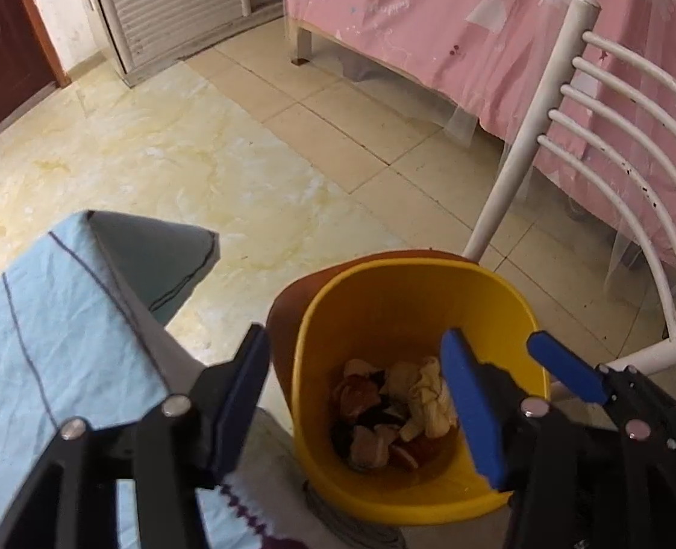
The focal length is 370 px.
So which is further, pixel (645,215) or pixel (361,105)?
Pixel (361,105)
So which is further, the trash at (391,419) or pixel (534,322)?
The trash at (391,419)
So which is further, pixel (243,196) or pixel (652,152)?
Pixel (243,196)
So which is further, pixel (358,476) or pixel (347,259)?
Pixel (347,259)
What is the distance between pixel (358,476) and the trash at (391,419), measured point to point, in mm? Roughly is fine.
87 mm
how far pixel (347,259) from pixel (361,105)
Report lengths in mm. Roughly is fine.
714 mm
